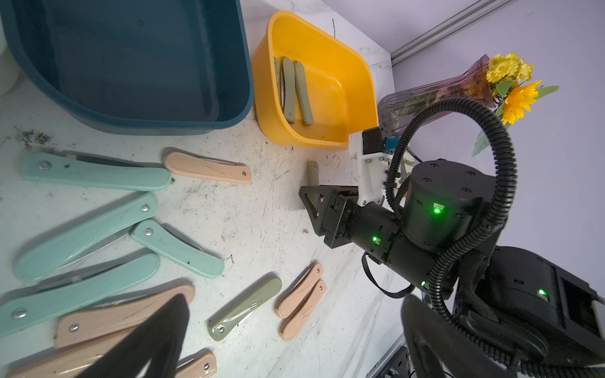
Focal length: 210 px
<question>I need to center on the dark teal plastic box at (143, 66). Shift left or right?</question>
<answer>left</answer>
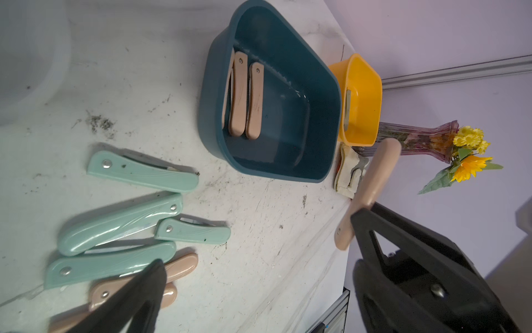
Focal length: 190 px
<question>I need to center on the teal storage box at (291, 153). Shift left or right?</question>
<answer>right</answer>
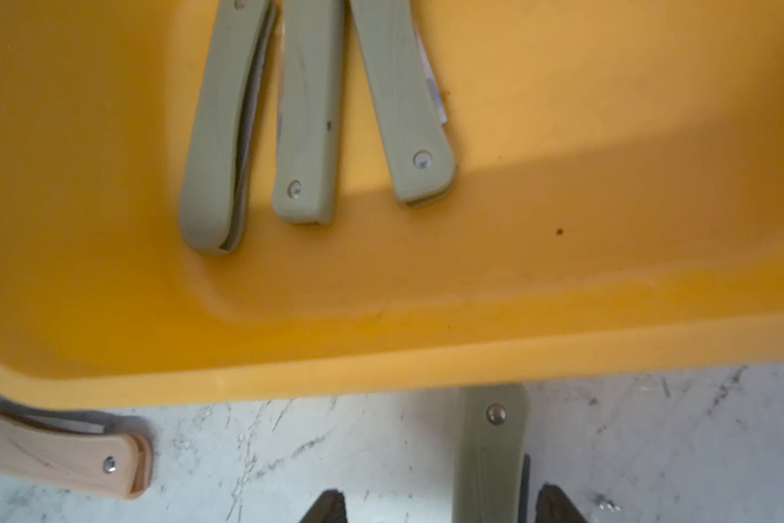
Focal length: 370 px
<question>I need to center on the yellow plastic box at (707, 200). Shift left or right?</question>
<answer>right</answer>
